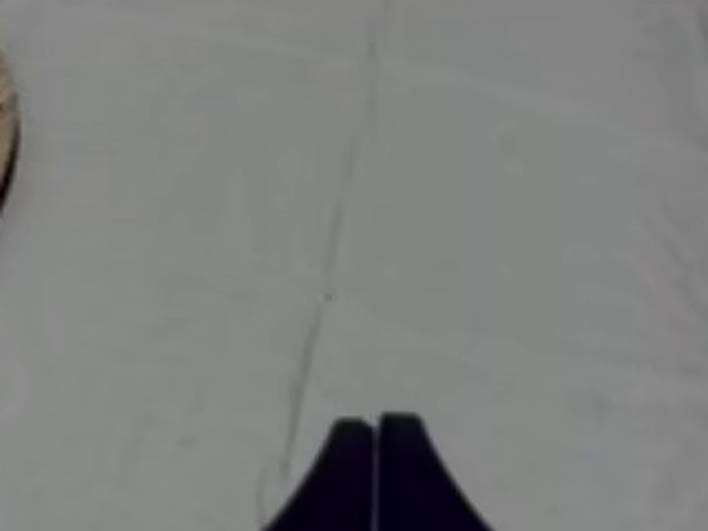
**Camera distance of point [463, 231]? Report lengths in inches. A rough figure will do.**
15 inches

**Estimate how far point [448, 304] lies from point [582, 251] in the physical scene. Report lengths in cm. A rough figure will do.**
8 centimeters

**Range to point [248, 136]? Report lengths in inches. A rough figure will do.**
16 inches

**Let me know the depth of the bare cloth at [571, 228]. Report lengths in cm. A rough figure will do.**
40 centimeters

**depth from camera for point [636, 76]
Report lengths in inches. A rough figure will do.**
20 inches

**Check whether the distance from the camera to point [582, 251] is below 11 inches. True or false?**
false

